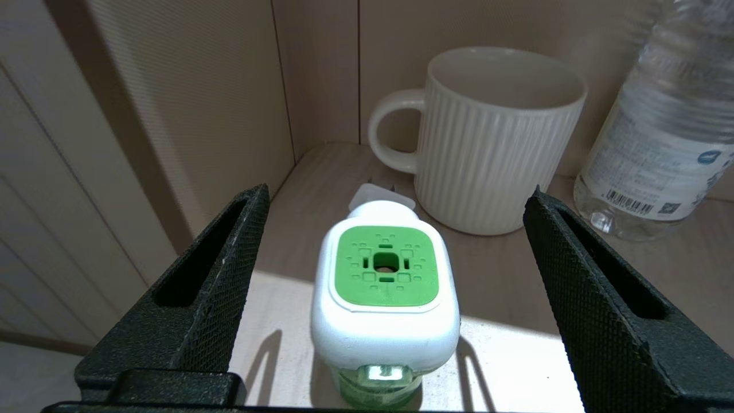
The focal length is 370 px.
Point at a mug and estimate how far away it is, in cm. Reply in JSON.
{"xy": [487, 143], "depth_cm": 20.5}
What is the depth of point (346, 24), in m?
0.271
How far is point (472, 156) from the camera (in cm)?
21.4
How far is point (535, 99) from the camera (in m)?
0.250
